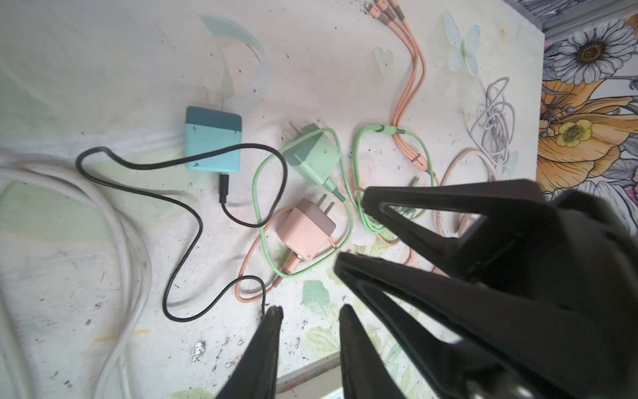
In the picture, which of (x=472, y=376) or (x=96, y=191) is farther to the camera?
(x=96, y=191)

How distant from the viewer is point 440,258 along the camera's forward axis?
132 millimetres

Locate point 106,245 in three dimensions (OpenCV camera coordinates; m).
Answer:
(-0.152, 0.037, 0.167)

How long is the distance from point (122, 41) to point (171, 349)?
0.23 metres

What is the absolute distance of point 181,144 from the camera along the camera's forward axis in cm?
18.7

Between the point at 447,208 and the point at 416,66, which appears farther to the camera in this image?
the point at 416,66

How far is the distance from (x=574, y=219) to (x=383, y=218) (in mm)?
76

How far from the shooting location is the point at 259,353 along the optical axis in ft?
0.22

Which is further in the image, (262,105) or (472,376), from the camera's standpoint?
(262,105)

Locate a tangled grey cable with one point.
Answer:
[493, 124]

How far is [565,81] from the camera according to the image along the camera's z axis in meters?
0.55

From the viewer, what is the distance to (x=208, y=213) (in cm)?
19.9

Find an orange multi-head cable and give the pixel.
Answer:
(414, 80)

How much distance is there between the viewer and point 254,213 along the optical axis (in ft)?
0.72

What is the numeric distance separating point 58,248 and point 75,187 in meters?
0.04

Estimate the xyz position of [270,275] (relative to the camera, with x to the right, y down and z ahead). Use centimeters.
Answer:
(-4.2, 8.0, 23.0)

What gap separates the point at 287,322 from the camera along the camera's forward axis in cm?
24.2

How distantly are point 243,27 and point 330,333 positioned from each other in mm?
319

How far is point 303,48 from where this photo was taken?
0.23 m
